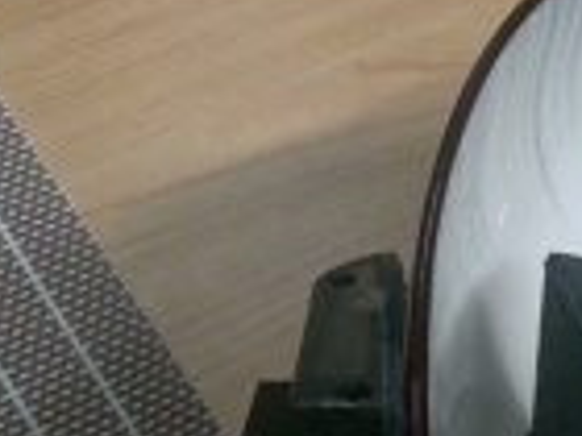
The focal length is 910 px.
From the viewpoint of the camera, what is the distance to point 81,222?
0.167 m

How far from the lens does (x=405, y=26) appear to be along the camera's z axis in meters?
0.214

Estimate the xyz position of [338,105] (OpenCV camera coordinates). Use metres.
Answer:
(0.011, -0.024, 0.196)

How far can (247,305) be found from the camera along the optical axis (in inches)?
6.50

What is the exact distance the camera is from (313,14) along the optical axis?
0.685 feet

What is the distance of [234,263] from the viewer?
0.169 metres

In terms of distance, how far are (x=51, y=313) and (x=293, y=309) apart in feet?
0.137

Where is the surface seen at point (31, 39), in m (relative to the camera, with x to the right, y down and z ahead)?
(-0.050, -0.034, 0.186)

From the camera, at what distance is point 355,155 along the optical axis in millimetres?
190

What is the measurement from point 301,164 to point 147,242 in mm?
37

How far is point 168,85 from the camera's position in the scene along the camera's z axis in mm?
188

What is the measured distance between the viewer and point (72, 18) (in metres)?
0.192

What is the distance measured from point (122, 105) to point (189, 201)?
0.025m

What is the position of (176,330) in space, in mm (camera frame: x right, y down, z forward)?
(-19, 20, 159)

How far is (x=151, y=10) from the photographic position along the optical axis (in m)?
0.198
